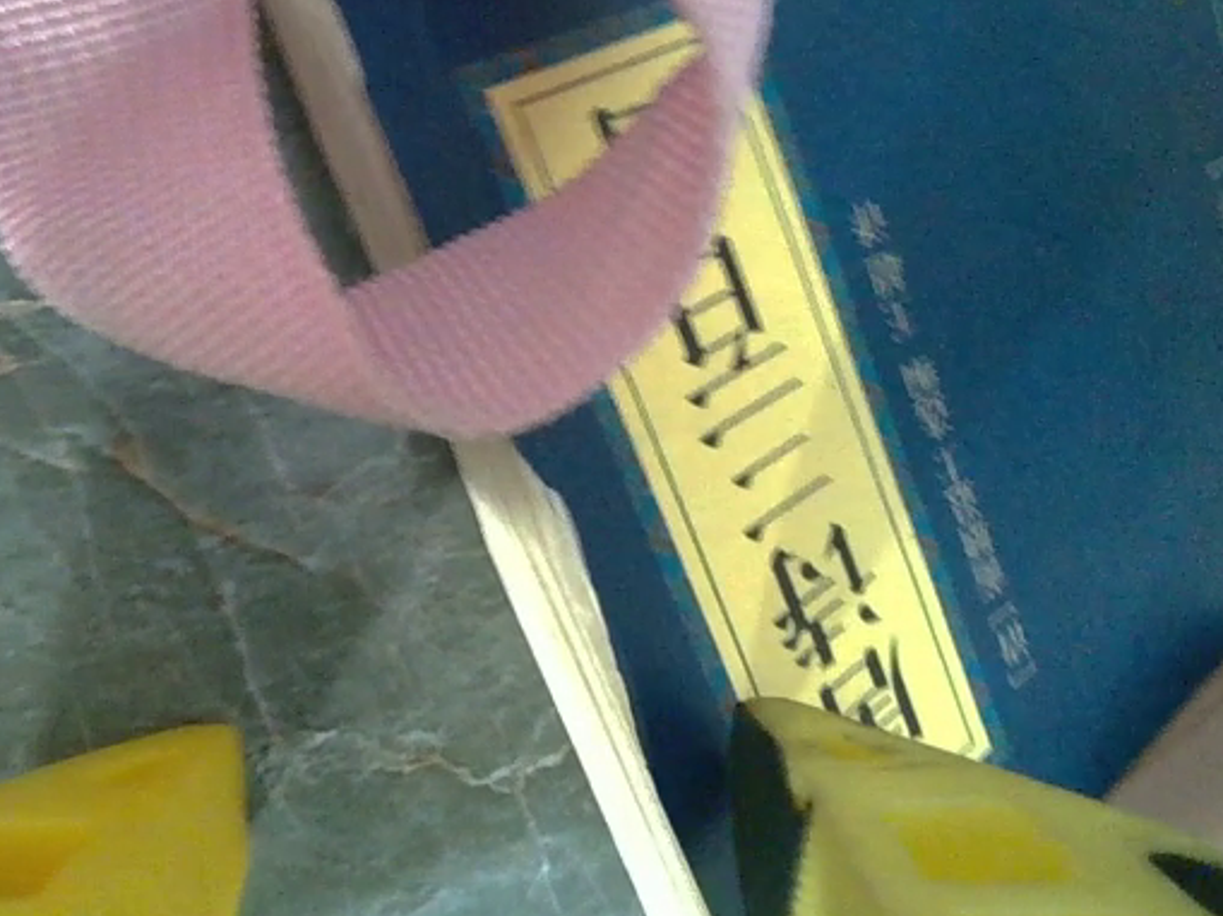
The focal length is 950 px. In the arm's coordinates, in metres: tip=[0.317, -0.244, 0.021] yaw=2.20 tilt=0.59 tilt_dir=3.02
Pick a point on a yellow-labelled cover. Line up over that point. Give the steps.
Yellow-labelled cover: pixel (784, 520)
Spot straight below the gripper: (464, 724)
Gap right in the image ≈ 0.038 m
Gap up in the image ≈ 0.020 m
Image right, in the arm's axes = (cos(yaw), sin(yaw)) = (cos(2.20), sin(2.20)) = (-0.589, 0.808)
Image up, in the arm's axes = (-sin(yaw), cos(yaw)) = (-0.808, -0.589)
Move = gap right * image right + gap up * image up = 0.038 * (-0.589, 0.808) + 0.020 * (-0.808, -0.589) = (-0.039, 0.019) m
Goal = tip + move = (0.317, -0.244) + (-0.039, 0.019) = (0.278, -0.225) m
Distance to move = sqrt((-0.039)^2 + 0.019^2) = 0.043 m
Already lined up (within 0.02 m)? 0.043 >= 0.02, so no
